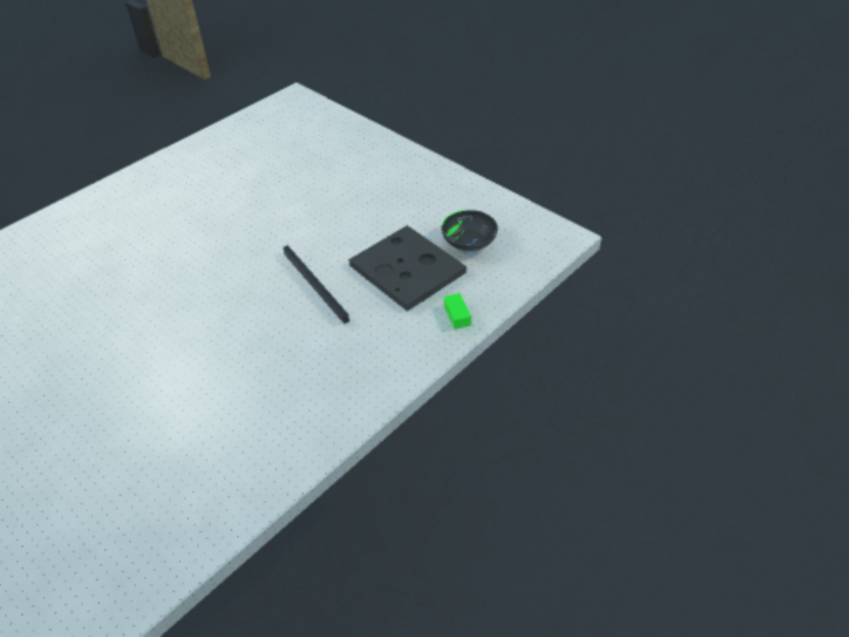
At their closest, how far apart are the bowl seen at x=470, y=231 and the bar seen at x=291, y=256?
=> 20.5 cm
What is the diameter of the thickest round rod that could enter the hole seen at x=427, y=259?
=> 2.7 cm
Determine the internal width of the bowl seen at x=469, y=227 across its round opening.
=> 8.8 cm
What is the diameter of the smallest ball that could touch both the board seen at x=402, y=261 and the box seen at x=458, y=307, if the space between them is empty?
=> 2.8 cm
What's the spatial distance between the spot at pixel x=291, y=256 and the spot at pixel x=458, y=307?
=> 28.7 cm
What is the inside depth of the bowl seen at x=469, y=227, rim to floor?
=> 2.7 cm
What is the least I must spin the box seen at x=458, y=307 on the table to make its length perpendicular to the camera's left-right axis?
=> 16 deg
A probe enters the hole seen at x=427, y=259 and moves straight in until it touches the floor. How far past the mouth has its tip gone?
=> 0.9 cm
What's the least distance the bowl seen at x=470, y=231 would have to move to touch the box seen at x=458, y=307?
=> 9.5 cm
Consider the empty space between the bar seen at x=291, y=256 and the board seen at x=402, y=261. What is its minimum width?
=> 6.2 cm
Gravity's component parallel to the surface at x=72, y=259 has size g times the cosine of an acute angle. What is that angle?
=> 90 deg
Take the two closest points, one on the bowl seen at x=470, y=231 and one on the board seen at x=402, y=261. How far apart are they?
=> 1.4 cm
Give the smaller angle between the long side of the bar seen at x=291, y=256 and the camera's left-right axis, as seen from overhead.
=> 55 deg
